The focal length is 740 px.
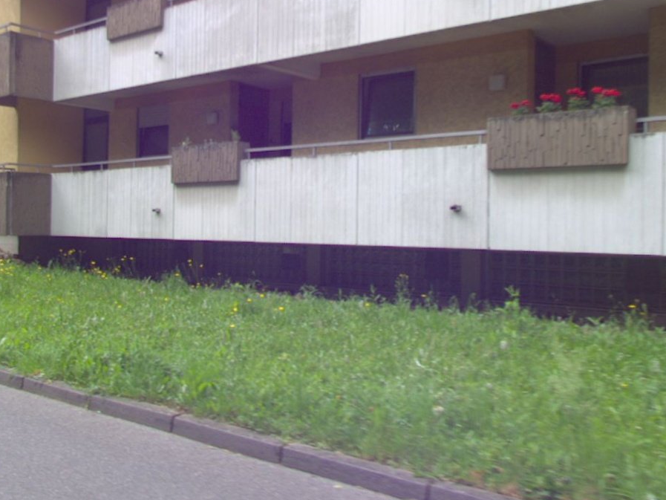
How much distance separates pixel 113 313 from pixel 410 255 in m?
4.92

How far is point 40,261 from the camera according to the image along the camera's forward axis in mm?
16113

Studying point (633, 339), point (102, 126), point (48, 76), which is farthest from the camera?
point (102, 126)

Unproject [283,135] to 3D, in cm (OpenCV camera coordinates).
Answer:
(-98, -221, 1463)

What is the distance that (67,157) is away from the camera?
16.5 meters

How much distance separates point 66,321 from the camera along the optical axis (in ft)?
27.9

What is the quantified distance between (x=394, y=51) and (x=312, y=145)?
2.16 meters

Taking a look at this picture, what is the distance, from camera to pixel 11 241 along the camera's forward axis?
15.8m

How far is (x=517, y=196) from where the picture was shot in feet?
29.1

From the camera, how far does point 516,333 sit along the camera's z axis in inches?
290

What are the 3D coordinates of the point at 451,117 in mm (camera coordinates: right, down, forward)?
(1735, -1890, 11003)

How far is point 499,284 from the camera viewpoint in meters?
10.8

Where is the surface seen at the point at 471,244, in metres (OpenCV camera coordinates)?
(1.67, -0.08, 9.23)

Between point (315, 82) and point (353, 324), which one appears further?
point (315, 82)

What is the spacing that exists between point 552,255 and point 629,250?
222 cm

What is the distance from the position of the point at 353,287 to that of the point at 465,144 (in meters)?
3.75

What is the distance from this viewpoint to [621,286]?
10.0 meters

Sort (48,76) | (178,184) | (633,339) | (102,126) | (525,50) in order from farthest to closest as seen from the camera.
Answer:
(102,126), (48,76), (178,184), (525,50), (633,339)

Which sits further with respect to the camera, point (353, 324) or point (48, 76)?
point (48, 76)

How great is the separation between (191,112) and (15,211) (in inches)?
158

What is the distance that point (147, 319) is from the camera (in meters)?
8.35

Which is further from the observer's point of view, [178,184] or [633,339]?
[178,184]

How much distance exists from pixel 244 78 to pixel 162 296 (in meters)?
5.13
